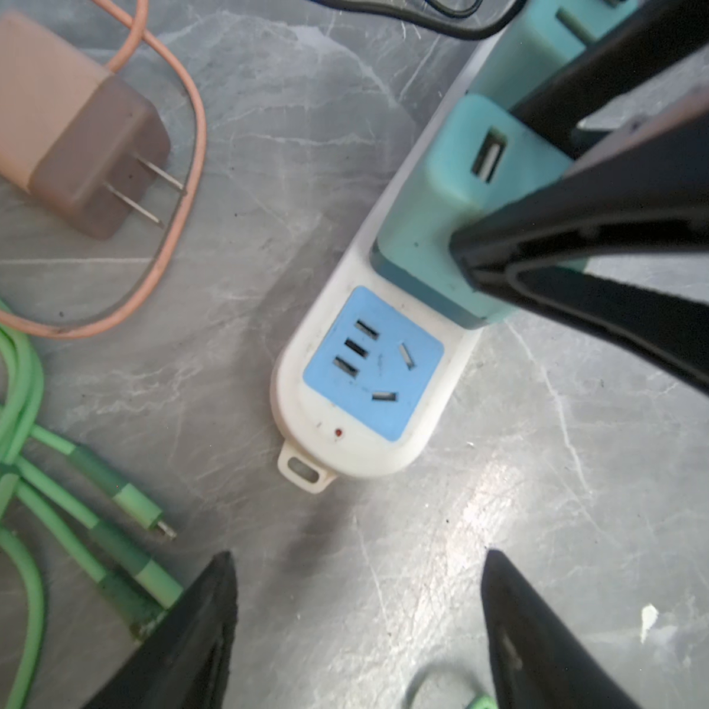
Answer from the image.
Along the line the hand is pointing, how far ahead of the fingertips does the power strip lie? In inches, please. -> 1.2
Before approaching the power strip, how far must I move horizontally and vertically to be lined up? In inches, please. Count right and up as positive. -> -0.1, 0.5
